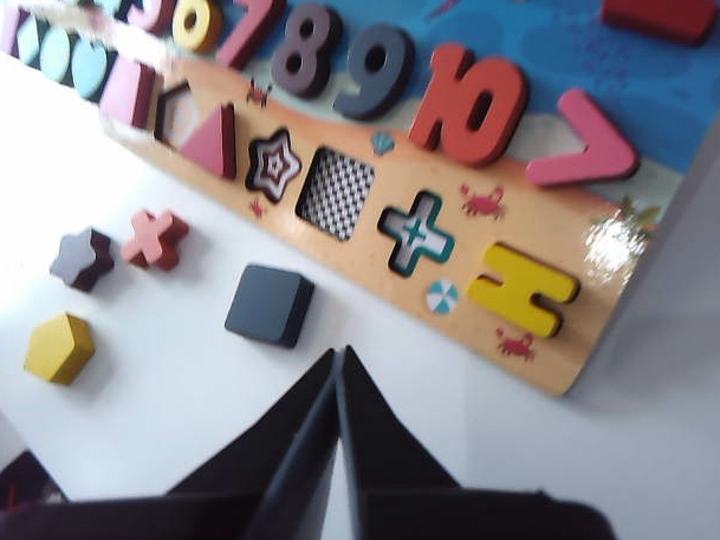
Need depth of the spot at (626, 229) from the camera. No need to be exact.
=> Around 18 centimetres
Roughly how far is the spot at (190, 373) from the spot at (643, 514) in the actual scene? No need to be exact.
=> Around 20 centimetres
What depth does the camera see the spot at (478, 130) at? No need to be exact.
=> Around 20 centimetres
Give me the range from the camera to the spot at (692, 384). No need to be exact.
=> Around 17 centimetres
The spot at (190, 373): less than 10 centimetres from camera? Reply YES or NO.
=> NO
How far from the camera would you say the spot at (623, 137) is? No need to be exact.
=> Around 18 centimetres
Report the depth value at the spot at (643, 514). No need to be exact.
=> Around 17 centimetres
